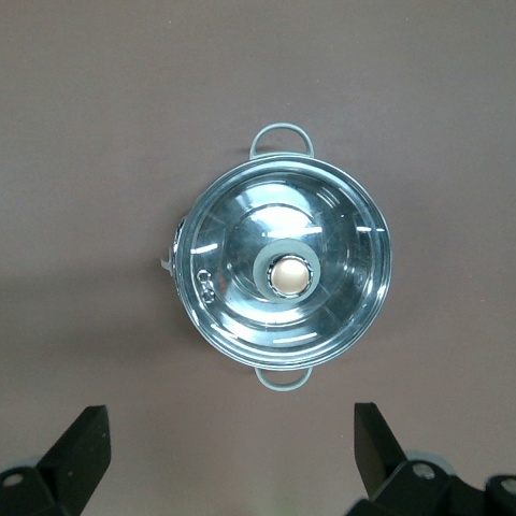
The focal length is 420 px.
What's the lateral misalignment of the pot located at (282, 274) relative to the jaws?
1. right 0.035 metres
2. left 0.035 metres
1
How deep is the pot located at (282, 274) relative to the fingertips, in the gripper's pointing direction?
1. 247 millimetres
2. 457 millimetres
1
